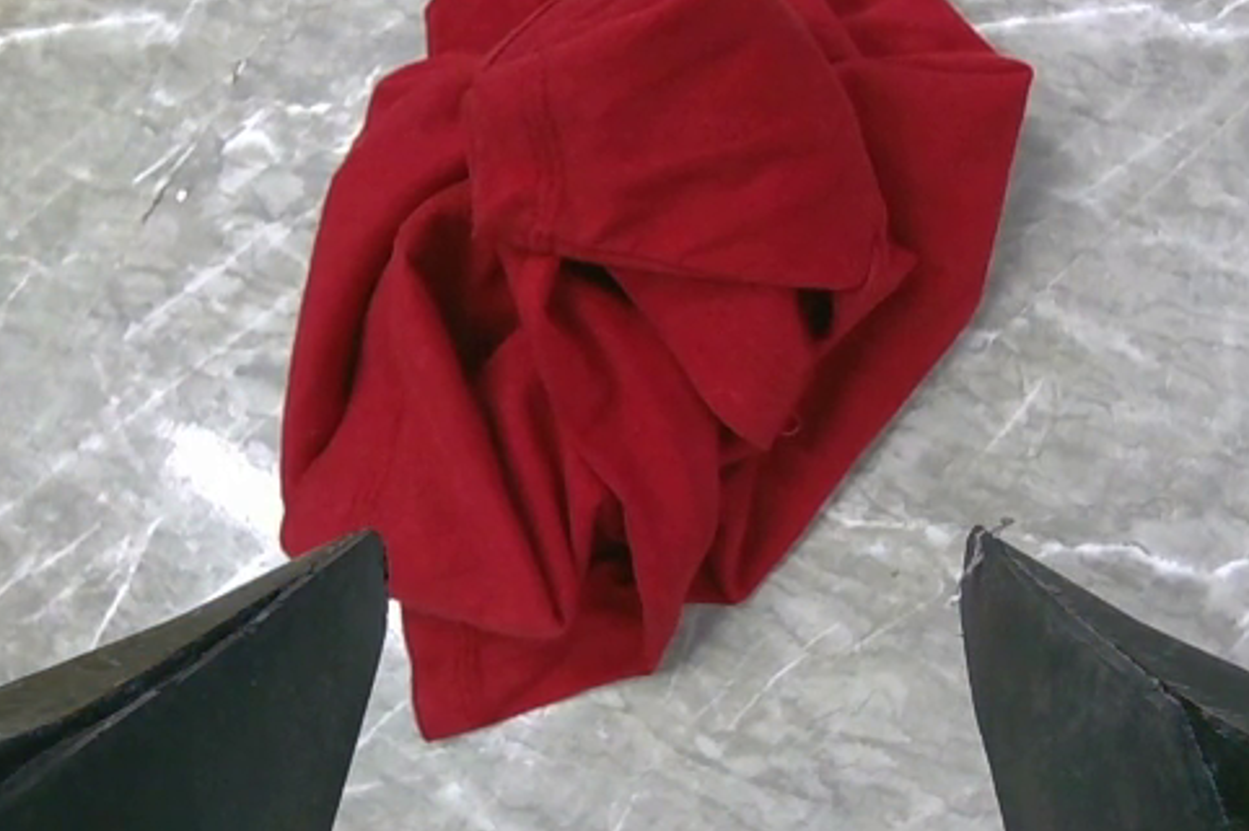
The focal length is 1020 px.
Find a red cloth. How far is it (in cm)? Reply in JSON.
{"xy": [651, 242], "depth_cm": 26.9}
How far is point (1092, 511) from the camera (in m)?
0.324
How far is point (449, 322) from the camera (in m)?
0.303
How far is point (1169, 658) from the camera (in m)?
0.096
